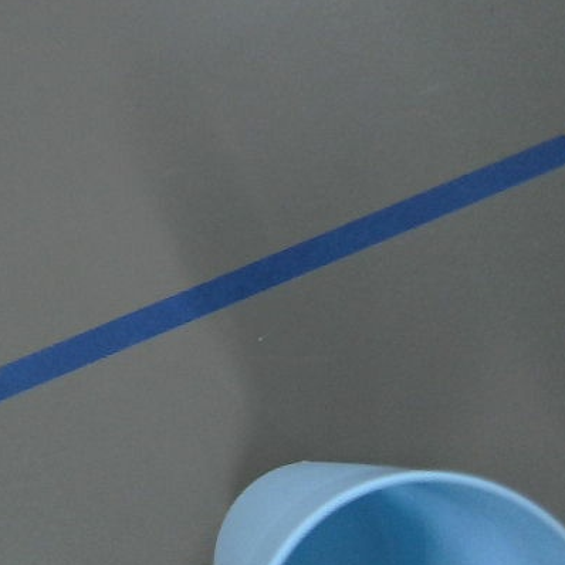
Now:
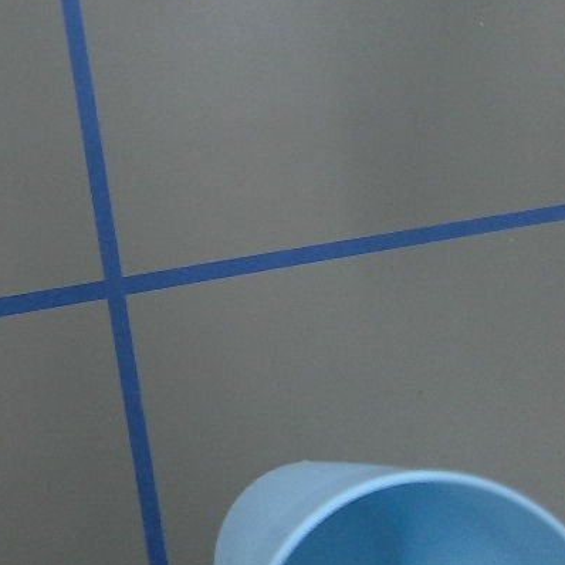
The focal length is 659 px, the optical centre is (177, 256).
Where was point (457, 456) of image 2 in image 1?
out of view
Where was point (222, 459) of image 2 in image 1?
out of view
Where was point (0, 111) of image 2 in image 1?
out of view
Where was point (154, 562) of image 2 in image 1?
out of view
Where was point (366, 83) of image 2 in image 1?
out of view
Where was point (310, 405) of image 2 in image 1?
out of view
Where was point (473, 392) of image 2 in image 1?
out of view
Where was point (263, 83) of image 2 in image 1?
out of view
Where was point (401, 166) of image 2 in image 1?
out of view
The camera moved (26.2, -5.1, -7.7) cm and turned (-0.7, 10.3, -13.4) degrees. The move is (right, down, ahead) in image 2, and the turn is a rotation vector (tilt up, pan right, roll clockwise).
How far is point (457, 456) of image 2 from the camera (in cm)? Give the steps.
Match in image 1: out of view, so can't triangulate
Estimated depth ~ 40.8 cm
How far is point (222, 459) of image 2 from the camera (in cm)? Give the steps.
Match in image 1: out of view, so can't triangulate
Estimated depth ~ 37.1 cm
